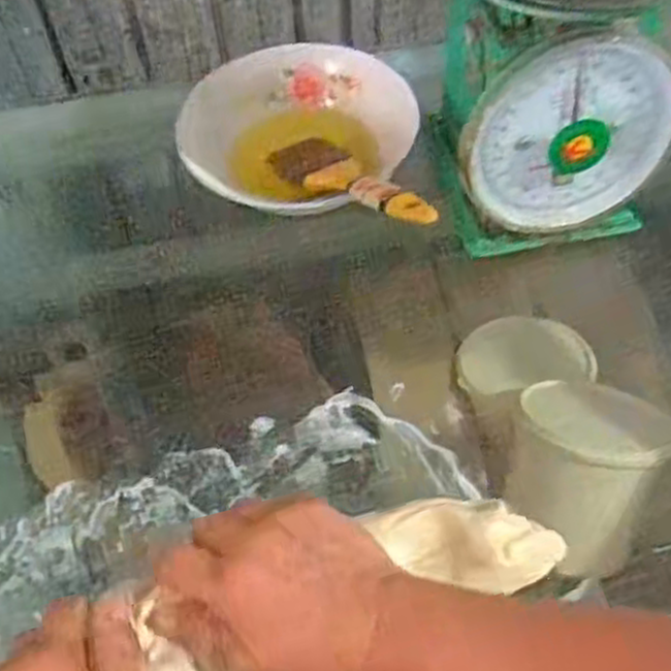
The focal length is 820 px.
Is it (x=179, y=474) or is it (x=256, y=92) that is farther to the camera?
(x=256, y=92)

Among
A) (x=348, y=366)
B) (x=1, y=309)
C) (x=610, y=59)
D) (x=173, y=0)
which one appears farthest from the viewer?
(x=348, y=366)

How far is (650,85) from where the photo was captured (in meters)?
0.516

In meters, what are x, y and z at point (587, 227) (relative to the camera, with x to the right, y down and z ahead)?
(0.178, -0.076, 0.583)

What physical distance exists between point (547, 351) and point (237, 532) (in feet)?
2.587

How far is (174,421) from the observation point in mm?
1115

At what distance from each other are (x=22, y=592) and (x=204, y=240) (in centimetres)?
69.4

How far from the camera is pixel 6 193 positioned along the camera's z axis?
0.997 m

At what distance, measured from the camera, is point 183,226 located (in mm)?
1075

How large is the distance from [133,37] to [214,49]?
89 mm

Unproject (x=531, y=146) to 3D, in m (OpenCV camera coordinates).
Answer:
(0.126, -0.122, 0.533)

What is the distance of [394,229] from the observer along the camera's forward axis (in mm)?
1140

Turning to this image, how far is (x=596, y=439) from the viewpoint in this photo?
929 mm

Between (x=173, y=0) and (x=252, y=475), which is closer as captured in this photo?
(x=252, y=475)

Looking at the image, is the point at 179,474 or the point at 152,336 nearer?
the point at 179,474

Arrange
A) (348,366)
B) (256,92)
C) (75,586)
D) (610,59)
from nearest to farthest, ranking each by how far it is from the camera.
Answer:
(75,586) < (610,59) < (256,92) < (348,366)

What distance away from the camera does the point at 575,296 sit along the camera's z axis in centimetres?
122.2

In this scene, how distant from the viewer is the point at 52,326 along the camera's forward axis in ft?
3.460

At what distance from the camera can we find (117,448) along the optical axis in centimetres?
108.9

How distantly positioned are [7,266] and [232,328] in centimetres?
30.0

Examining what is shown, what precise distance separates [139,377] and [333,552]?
76.8 cm

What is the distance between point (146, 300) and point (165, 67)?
0.306m

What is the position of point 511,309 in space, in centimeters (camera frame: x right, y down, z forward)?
(25.2, -3.8, 117.7)
